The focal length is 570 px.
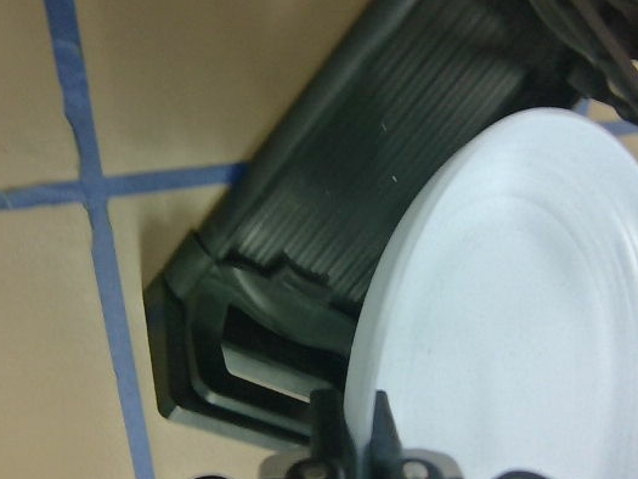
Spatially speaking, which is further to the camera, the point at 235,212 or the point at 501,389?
the point at 235,212

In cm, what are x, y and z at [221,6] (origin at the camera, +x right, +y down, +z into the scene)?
(-3.8, -9.0, 21.7)

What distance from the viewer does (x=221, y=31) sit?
0.222 m

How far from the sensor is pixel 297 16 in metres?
0.229

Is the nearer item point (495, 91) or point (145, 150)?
point (145, 150)

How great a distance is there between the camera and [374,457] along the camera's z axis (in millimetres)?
120

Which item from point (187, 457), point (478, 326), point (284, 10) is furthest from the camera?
point (187, 457)

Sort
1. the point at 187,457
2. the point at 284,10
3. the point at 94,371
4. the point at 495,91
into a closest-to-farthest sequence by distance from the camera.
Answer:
the point at 284,10 → the point at 495,91 → the point at 94,371 → the point at 187,457

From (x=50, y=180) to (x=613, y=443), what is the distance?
0.258 meters

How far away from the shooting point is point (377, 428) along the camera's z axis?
130 mm

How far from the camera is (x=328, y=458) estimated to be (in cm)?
11.4

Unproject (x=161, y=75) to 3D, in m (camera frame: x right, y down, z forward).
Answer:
(-0.063, -0.065, 0.223)

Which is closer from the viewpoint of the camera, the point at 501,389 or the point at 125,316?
the point at 501,389

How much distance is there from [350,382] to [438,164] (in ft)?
0.493

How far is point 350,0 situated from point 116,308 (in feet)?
0.577

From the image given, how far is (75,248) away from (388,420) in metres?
0.173

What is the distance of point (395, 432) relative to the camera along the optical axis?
0.129 m

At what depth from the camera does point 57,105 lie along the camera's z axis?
0.216 metres

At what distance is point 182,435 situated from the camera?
0.330m

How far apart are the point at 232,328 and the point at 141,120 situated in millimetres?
95

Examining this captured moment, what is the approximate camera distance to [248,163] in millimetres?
255

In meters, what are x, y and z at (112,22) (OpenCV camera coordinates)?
(-0.077, -0.081, 0.207)

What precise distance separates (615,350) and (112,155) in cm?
22.6
